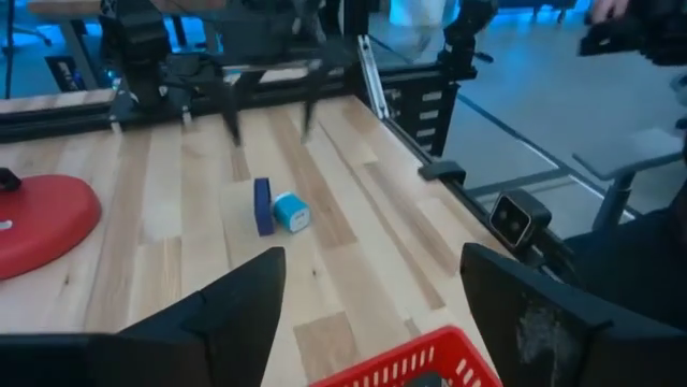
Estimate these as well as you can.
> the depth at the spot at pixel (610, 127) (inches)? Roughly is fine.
Depth: 96 in.
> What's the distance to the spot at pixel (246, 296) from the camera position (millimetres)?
Somewhere near 73 mm.
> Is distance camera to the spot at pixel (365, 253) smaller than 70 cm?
Yes
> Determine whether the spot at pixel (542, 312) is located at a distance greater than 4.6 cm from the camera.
Yes
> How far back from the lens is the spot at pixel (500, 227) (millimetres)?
363 mm or so.
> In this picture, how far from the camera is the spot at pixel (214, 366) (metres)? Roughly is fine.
The depth is 0.06 m.
